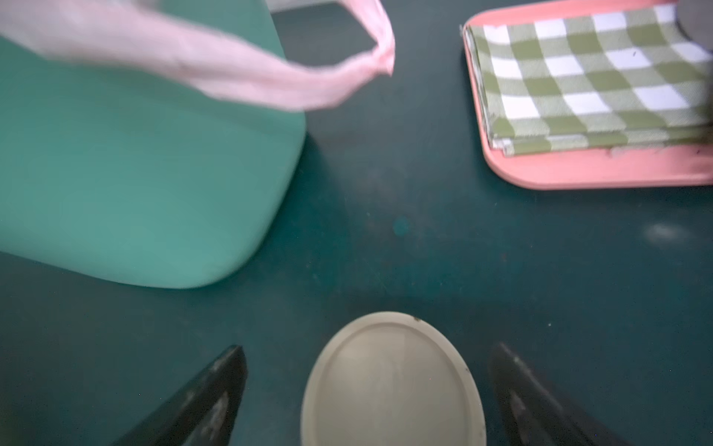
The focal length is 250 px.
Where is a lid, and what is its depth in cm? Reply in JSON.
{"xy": [392, 391], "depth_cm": 11.5}
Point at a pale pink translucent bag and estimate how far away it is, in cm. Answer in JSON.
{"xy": [122, 33], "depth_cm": 7.4}
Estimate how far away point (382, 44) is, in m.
0.137
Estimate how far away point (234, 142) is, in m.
0.141
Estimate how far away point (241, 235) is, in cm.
16.7
